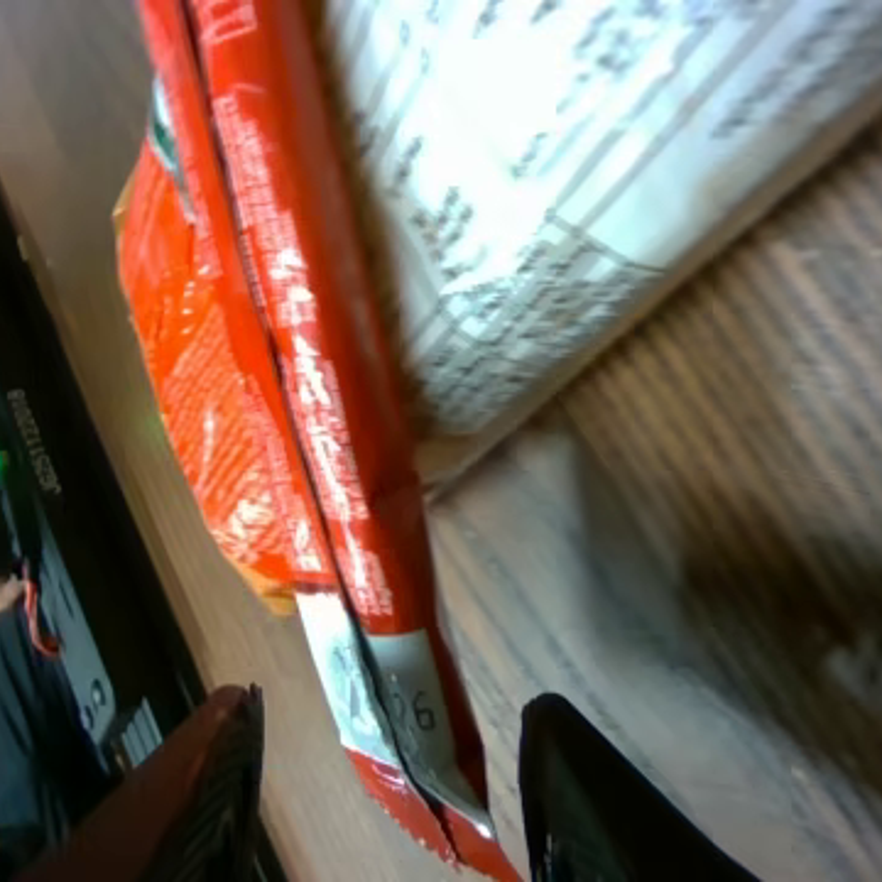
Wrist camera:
lateral gap from the gripper to the long pasta pack seen at <238, 246>: Left 1.7 cm.
Up/down to aim the jaws at the long pasta pack seen at <238, 246> (camera frame): Up.
the long pasta pack seen at <238, 246> along-axis distance ahead of gripper: 1.9 cm.
